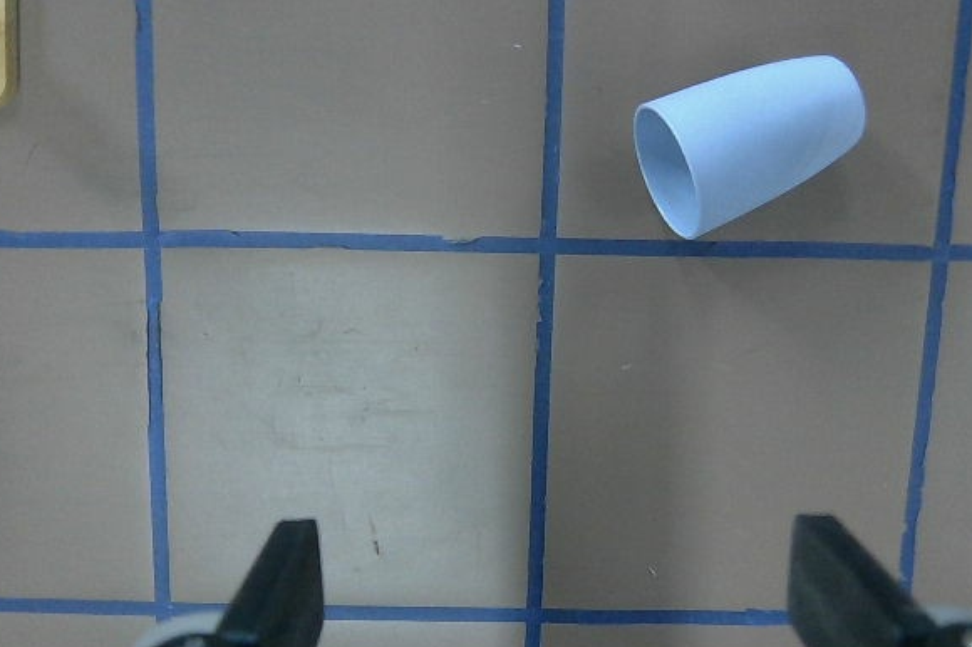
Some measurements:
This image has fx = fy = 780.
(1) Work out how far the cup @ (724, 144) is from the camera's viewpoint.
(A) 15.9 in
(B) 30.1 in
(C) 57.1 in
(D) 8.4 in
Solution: (A)
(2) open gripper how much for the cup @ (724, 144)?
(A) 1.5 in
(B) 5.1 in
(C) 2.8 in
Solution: (C)
